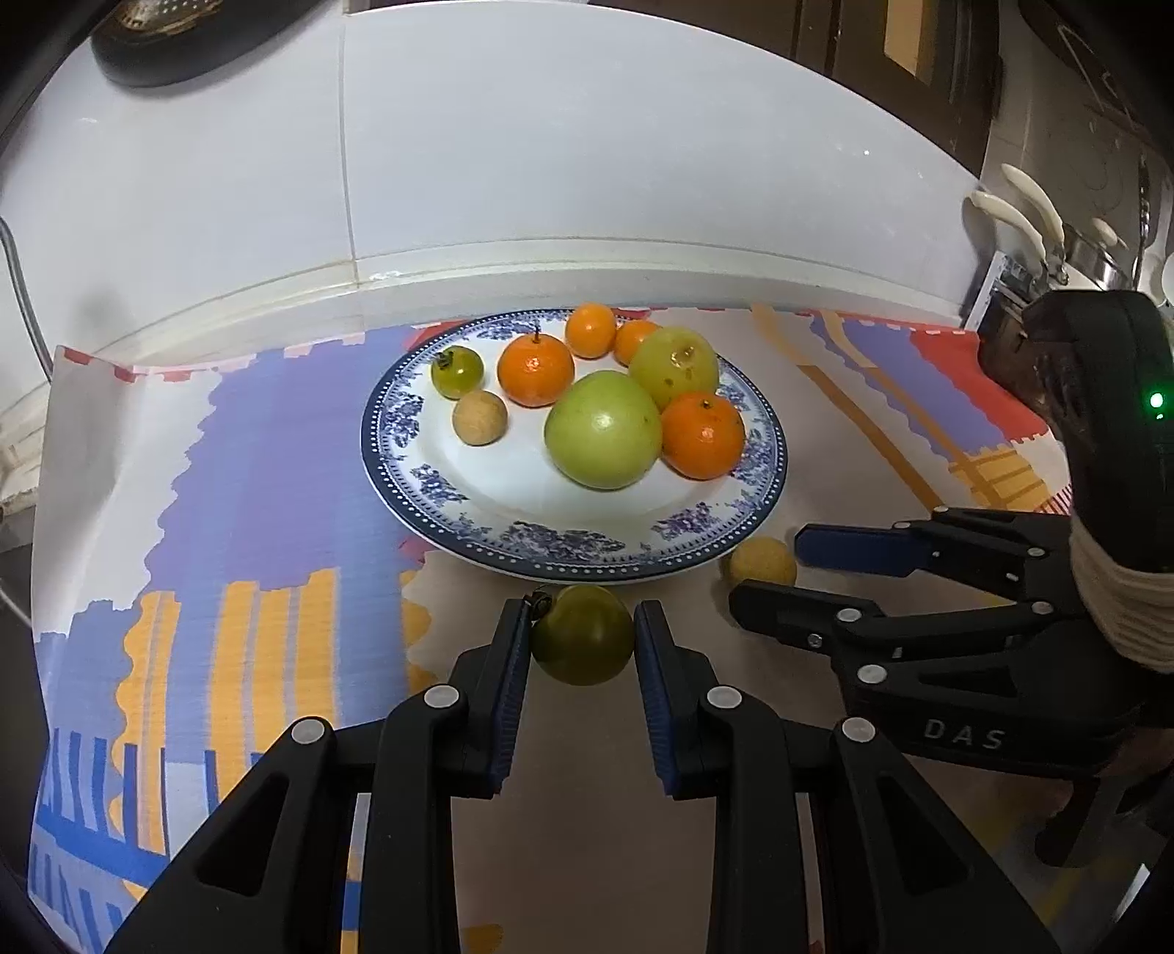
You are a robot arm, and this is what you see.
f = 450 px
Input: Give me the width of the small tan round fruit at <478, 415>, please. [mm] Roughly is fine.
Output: 26 millimeters
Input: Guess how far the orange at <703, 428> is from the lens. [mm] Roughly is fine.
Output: 192 millimeters
